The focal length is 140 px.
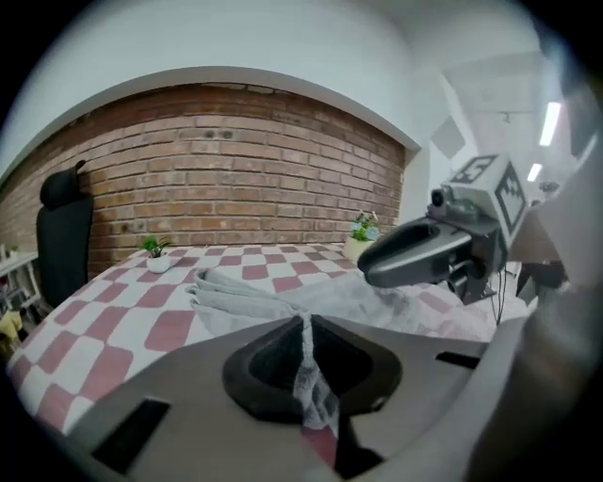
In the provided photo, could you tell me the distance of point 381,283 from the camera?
0.378 ft

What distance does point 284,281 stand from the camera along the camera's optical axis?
1.055 feet

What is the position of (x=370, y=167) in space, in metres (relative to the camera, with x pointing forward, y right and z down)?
(0.714, 0.381, -0.439)

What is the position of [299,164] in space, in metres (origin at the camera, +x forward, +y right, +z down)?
(0.573, -0.023, -0.347)

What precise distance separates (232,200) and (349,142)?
2.085 ft

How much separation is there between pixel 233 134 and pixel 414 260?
0.675 m

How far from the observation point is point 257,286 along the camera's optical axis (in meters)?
0.288

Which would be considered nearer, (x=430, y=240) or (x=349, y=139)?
(x=430, y=240)

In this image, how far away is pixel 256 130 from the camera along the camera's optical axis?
1.547 ft

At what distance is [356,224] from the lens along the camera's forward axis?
46.6cm

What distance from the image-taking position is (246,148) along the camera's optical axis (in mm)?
479

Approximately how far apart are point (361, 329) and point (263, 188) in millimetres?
582

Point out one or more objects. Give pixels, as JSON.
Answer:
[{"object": "cloth", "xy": [306, 362]}]

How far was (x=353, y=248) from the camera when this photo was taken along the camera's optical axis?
0.476m

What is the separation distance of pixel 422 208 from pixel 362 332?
1.015 m

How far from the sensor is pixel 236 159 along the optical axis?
18.85 inches

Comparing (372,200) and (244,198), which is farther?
(372,200)

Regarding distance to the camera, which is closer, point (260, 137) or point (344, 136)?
point (260, 137)
